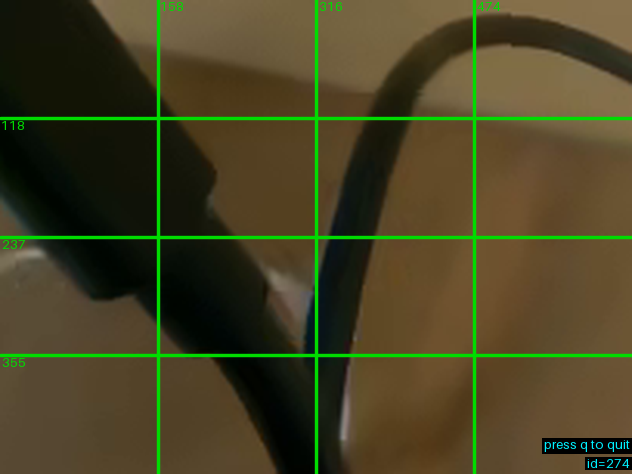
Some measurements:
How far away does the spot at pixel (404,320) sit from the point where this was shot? About 16.9 inches.
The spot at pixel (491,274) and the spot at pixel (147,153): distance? About 14.2 inches.
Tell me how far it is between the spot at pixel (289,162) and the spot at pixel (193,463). About 5.9 inches.
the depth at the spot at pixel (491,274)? About 16.8 inches.
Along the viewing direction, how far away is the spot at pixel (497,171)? About 17.7 inches.
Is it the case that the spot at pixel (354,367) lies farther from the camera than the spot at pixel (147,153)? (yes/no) Yes.
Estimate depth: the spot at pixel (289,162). About 19.0 inches.
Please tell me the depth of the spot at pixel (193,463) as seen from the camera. About 16.7 inches.
